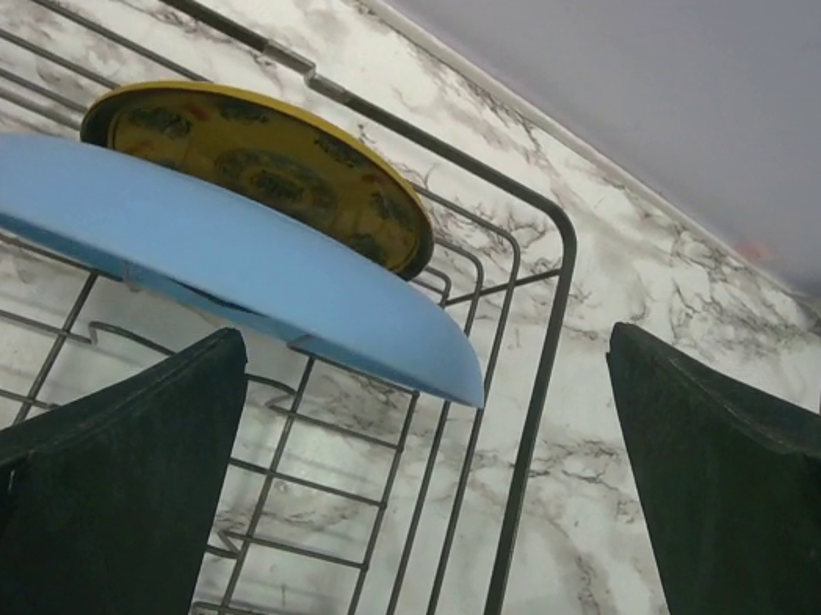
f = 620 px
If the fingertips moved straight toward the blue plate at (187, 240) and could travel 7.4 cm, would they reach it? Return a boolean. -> True
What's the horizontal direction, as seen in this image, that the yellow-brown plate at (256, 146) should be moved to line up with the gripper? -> Right
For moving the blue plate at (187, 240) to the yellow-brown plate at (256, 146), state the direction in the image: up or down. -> Up
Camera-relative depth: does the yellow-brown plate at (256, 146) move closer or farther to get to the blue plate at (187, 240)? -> Closer
